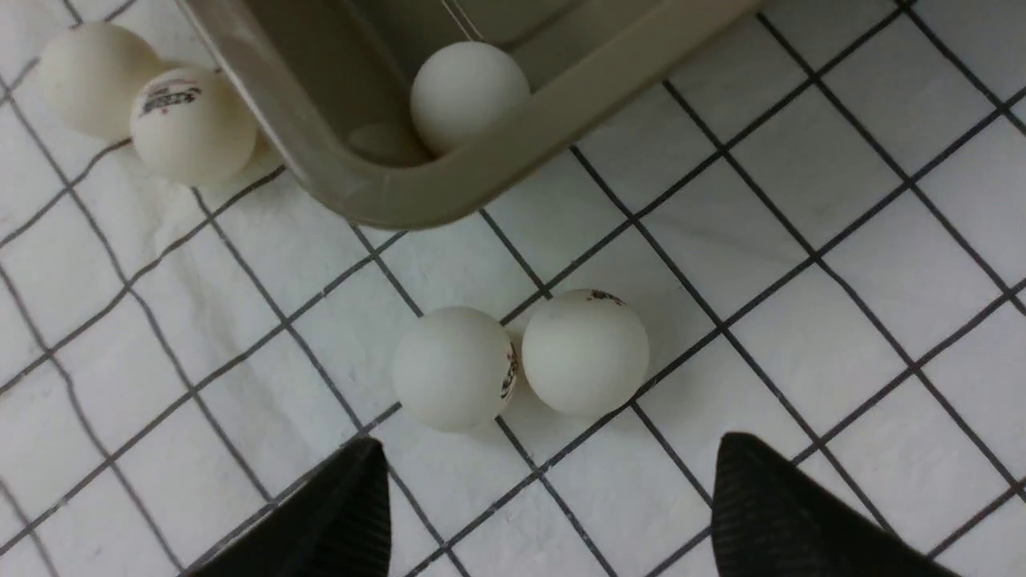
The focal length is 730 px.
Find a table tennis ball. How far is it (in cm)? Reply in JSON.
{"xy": [454, 361], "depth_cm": 22.0}
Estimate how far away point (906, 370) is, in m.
0.244
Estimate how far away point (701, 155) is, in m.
0.259
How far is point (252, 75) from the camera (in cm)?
18.1
